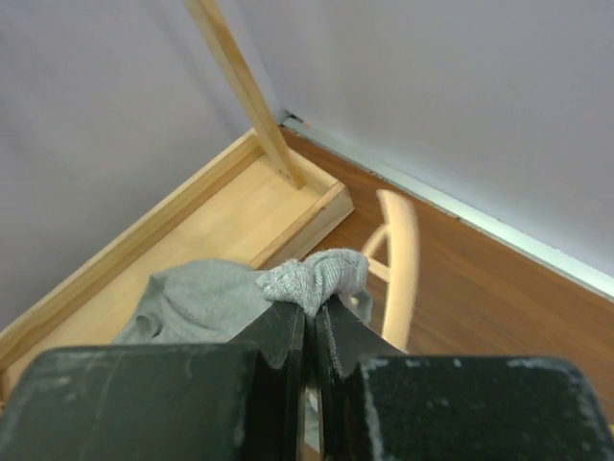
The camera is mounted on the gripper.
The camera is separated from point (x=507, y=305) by 41.2 centimetres.
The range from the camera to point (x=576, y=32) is 27.3 centimetres.
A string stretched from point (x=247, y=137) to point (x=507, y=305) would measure 46.0 centimetres.
